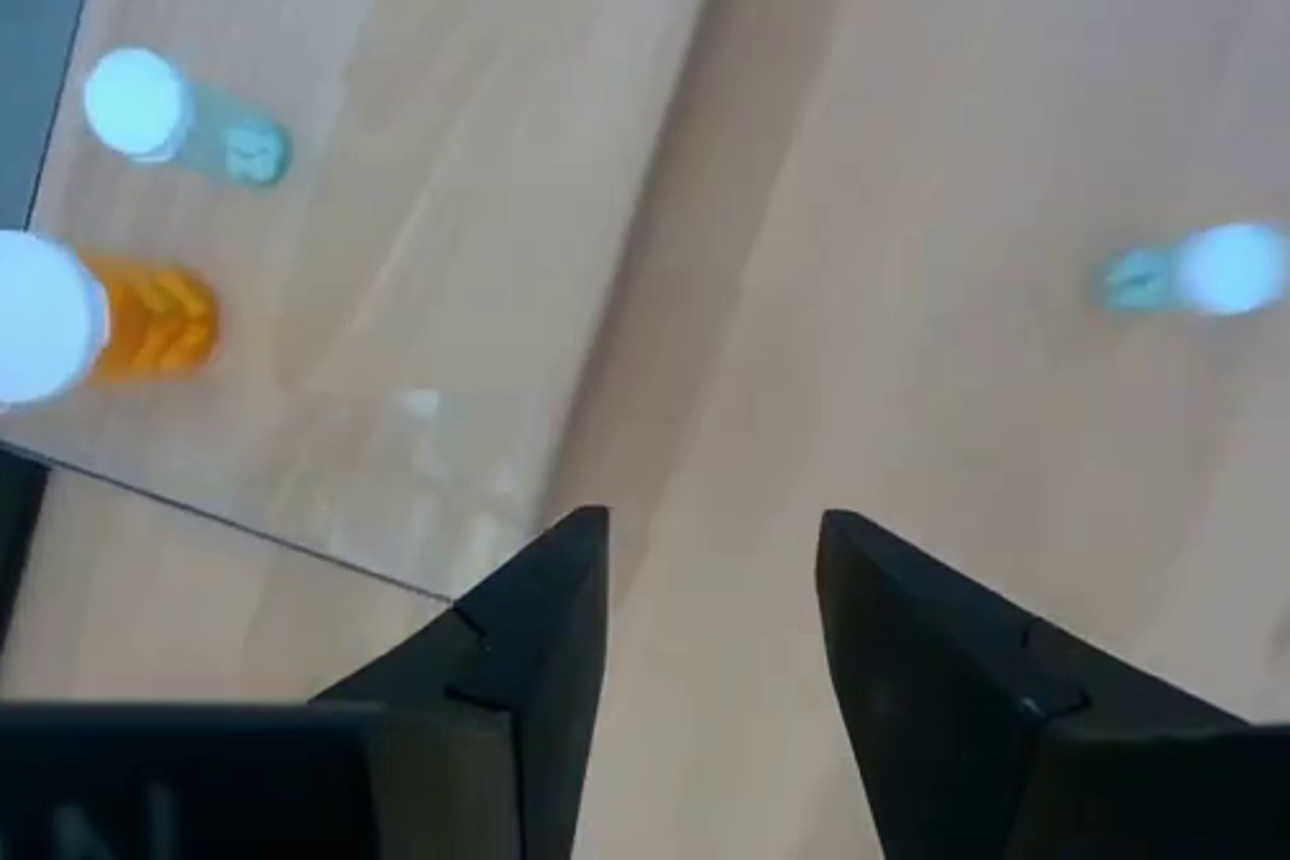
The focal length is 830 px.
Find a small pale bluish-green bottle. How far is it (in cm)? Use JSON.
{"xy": [165, 119], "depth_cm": 21.5}
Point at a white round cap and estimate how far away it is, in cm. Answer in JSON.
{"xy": [1234, 259], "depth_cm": 24.2}
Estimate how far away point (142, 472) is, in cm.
29.1
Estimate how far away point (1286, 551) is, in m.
0.308
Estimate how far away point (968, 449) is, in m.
0.313
